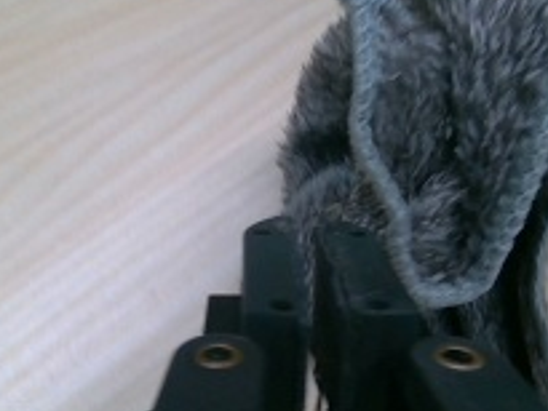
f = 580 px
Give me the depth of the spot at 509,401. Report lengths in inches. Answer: It's roughly 2.6 inches from the lens.
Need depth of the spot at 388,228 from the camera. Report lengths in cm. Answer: It's about 12.4 centimeters away.
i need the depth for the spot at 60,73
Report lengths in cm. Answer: Estimated at 24.1 centimeters.
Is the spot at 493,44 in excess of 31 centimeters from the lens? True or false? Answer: false
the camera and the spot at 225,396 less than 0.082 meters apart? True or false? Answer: true
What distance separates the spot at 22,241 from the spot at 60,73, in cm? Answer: Close to 8.3 centimeters.
